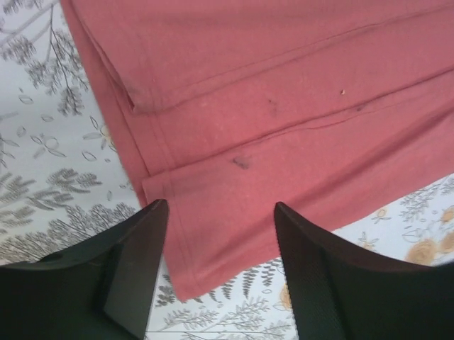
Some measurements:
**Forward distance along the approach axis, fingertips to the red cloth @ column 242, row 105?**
9 centimeters from the fingertips.

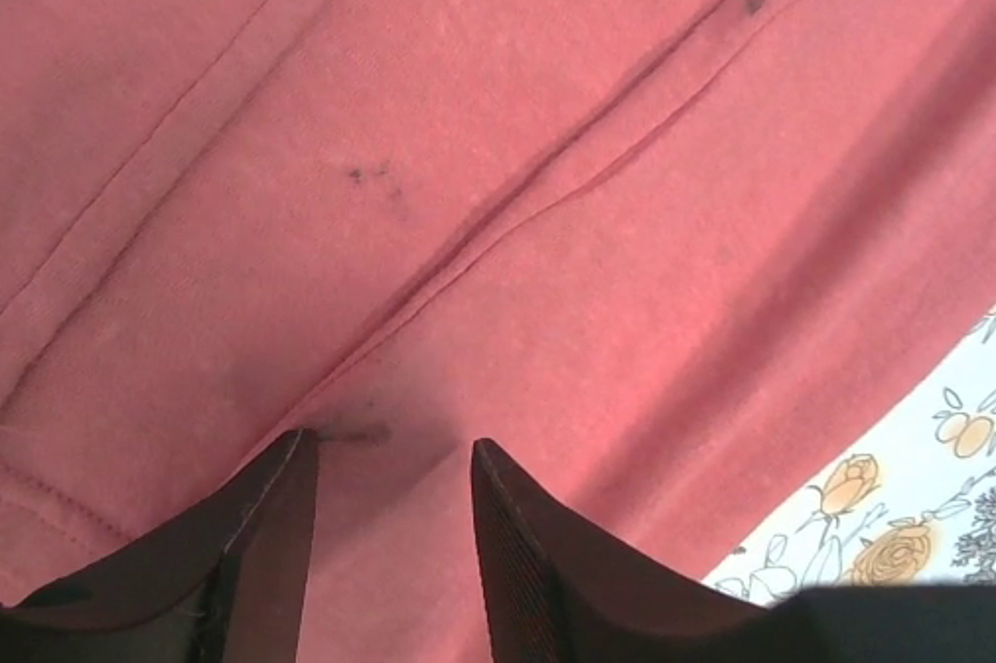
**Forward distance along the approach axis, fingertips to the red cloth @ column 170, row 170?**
2 centimeters from the fingertips.

